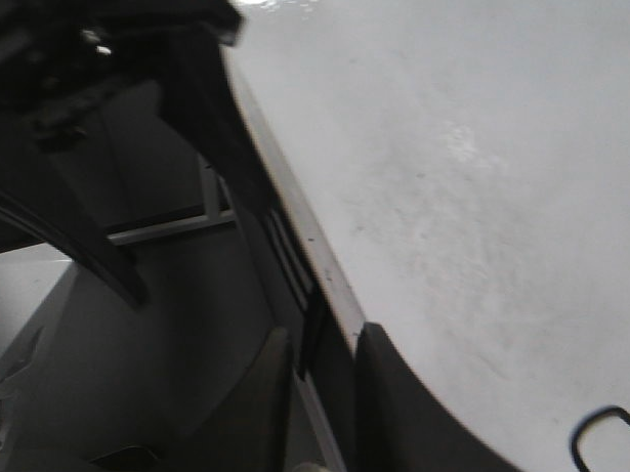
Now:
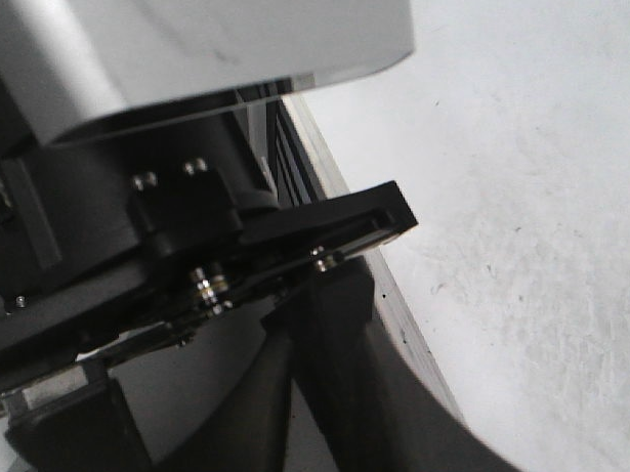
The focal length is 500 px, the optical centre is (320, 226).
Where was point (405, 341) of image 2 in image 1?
[328, 278]
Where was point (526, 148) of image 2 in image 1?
[428, 102]
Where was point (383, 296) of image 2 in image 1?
[310, 240]
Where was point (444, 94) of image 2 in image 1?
[358, 50]
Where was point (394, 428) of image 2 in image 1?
on the gripper
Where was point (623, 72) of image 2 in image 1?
[507, 31]
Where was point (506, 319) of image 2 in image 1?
[412, 255]
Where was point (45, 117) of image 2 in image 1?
out of view
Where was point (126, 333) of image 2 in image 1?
on the gripper
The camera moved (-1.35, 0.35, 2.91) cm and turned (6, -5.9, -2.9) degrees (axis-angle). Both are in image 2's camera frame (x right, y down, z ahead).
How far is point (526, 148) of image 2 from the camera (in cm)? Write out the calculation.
Same point in image 1: (428, 102)
Lens distortion: small
Corrected for the turn = (428, 102) rotated by (-6, 5.9, 2.9) degrees = (486, 161)
Disparity in x = 486 - 526 = -40 px
Pixels from centre = 486 - 320 = 166 px
Depth = (focal length * move right - pixels from centre * move ahead) / disparity = (500 * (-1.35) - 166 * 2.91) / (-40) = (-675 - 483.06) / (-40) = -1158.06 / (-40) = 29.0 cm
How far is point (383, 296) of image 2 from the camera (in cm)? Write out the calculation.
Same point in image 1: (310, 240)
Lens distortion: small
Corrected for the turn = (310, 240) rotated by (-6, 5.9, 2.9) degrees = (360, 294)
Disparity in x = 360 - 383 = -23 px
Pixels from centre = 360 - 320 = 40 px
Depth = (focal length * move right - pixels from centre * move ahead) / disparity = (500 * (-1.35) - 40 * 2.91) / (-23) = (-675 - 116.4) / (-23) = -791.4 / (-23) = 34.4 cm
